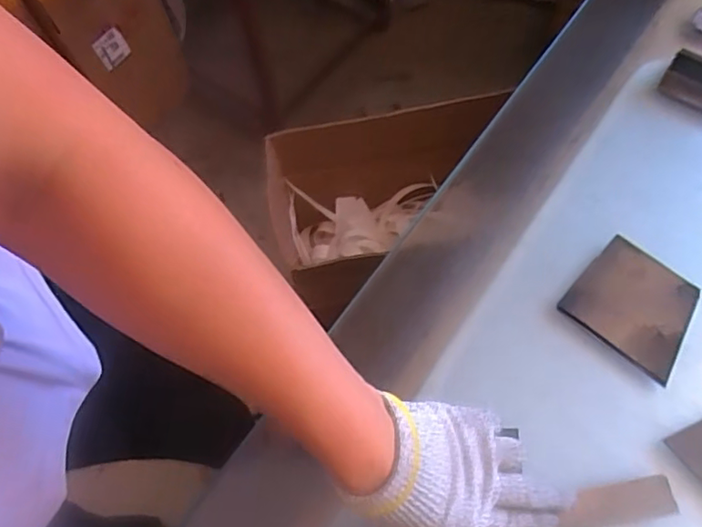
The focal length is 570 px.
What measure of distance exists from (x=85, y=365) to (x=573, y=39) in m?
0.584

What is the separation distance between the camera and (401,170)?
1.078 meters

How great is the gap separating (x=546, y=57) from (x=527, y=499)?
1.486ft

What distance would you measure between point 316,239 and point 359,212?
0.104 m

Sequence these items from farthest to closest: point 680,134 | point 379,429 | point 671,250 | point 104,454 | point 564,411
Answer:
point 104,454
point 680,134
point 671,250
point 564,411
point 379,429

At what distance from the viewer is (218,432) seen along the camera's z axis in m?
0.647

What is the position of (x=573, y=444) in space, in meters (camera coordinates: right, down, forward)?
(0.177, 0.144, 0.452)

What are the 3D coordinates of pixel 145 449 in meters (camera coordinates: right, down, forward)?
(-0.238, 0.215, 0.659)

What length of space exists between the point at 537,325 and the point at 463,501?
0.628 ft

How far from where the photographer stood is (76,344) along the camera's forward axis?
42.0 centimetres

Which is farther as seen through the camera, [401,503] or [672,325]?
[672,325]

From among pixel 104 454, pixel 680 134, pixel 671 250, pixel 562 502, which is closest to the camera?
pixel 562 502

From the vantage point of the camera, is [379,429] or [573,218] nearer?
[379,429]

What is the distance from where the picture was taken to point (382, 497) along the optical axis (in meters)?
0.320

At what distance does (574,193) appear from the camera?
0.545 m

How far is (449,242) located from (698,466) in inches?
10.29

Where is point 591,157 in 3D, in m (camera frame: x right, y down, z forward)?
(0.238, -0.105, 0.561)

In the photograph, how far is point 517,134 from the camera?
22.41 inches

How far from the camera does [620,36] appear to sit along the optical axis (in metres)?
0.636

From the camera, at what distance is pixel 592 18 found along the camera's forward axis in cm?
64.4

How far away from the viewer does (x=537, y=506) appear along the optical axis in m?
0.387

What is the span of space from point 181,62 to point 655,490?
4.521 feet

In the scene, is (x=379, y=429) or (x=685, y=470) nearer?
(x=379, y=429)
